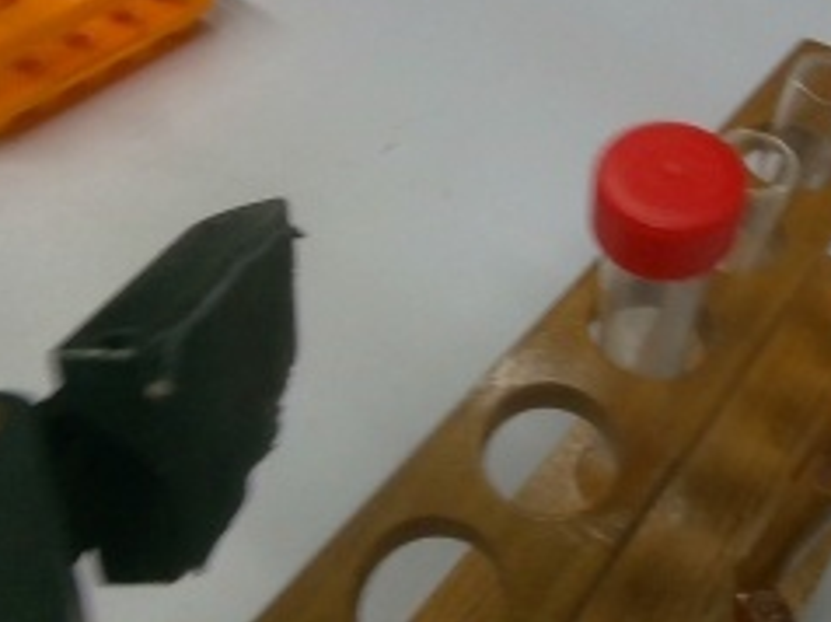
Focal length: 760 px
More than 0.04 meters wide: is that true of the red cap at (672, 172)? No
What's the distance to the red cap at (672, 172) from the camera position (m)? 0.103 meters
